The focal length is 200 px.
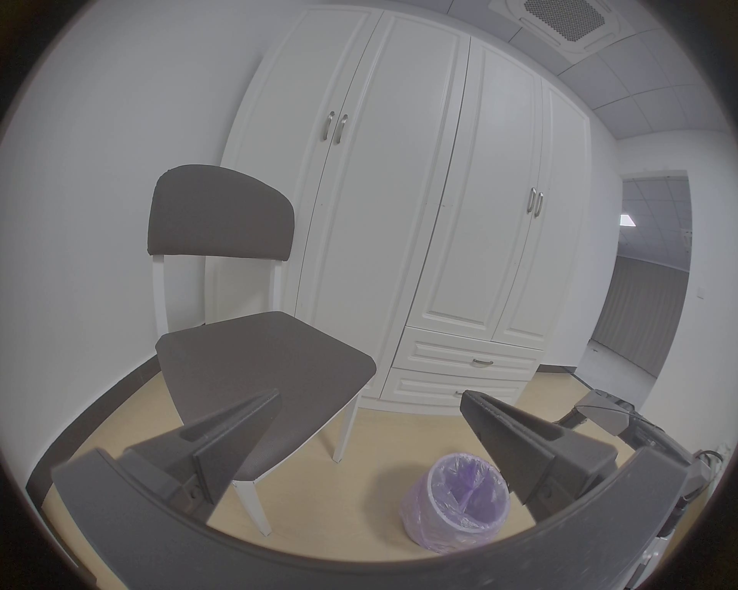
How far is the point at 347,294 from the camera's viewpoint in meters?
0.684

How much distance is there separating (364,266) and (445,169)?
1.421 ft

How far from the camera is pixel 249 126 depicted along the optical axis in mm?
507

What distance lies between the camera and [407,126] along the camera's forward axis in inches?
21.11

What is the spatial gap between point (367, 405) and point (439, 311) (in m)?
0.529

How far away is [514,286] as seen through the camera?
70.1 centimetres

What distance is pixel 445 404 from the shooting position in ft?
2.767

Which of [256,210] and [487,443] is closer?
[487,443]

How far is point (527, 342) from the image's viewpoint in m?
0.775

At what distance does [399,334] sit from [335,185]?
1.854 feet

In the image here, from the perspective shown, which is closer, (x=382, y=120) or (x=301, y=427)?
(x=301, y=427)

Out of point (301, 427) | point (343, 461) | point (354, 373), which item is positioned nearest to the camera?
point (301, 427)

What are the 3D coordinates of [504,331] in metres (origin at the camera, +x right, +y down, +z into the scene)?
(0.583, 0.153, 0.751)

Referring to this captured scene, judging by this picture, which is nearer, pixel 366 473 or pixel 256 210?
pixel 256 210

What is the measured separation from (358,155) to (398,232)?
287 mm

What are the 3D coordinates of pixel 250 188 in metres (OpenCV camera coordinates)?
(-0.293, -0.268, 0.414)

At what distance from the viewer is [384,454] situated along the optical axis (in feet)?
2.050

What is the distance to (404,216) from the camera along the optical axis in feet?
2.037

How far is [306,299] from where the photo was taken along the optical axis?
2.240ft

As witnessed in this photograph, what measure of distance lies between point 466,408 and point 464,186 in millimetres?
728

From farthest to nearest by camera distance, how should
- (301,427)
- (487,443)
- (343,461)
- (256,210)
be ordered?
(343,461), (256,210), (301,427), (487,443)

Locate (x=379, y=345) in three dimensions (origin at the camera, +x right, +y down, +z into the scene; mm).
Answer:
(42, 188, 741)

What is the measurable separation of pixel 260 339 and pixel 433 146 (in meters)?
0.775
